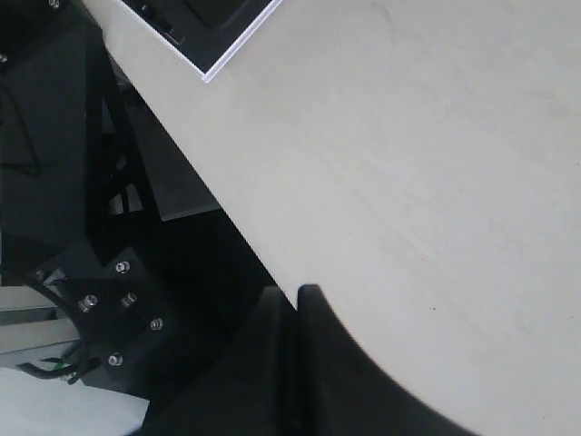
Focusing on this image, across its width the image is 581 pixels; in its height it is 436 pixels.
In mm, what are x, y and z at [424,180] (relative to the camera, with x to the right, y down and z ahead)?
(95, -13, 316)

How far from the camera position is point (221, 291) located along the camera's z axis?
1.834 feet

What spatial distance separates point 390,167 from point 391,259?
0.066 metres

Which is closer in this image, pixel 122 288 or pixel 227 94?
pixel 122 288

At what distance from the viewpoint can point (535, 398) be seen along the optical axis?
0.887ft

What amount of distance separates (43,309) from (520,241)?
29.3cm

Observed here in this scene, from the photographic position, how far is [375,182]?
0.326 meters

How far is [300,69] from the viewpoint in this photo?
0.362 meters

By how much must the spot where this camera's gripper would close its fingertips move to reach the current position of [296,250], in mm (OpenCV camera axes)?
(6, 6, 216)

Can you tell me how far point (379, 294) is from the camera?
0.311 m

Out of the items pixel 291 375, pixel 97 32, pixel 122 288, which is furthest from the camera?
pixel 97 32

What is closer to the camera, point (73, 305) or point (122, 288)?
point (73, 305)

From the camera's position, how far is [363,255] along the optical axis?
1.047ft

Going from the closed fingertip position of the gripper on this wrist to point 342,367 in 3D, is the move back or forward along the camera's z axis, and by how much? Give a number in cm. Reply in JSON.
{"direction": "back", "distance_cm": 4.3}

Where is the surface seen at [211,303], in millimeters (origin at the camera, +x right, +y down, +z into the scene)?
(-93, 125, 534)

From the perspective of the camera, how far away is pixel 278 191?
13.75 inches

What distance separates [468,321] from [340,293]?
8.5cm

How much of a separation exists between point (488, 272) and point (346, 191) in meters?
0.109

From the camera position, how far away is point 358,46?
0.350 m

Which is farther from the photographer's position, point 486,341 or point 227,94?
point 227,94

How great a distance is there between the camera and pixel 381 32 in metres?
0.346

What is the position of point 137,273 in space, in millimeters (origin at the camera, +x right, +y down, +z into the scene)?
(-113, 55, 334)

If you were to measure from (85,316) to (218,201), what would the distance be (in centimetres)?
13.2

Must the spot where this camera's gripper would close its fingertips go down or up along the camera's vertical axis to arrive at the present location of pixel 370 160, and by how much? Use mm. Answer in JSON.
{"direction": "up", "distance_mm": 61}

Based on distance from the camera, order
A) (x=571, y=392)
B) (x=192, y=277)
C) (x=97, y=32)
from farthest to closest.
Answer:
(x=192, y=277)
(x=97, y=32)
(x=571, y=392)

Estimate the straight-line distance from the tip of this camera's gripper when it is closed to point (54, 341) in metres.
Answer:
0.185

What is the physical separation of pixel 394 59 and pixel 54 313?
0.287 metres
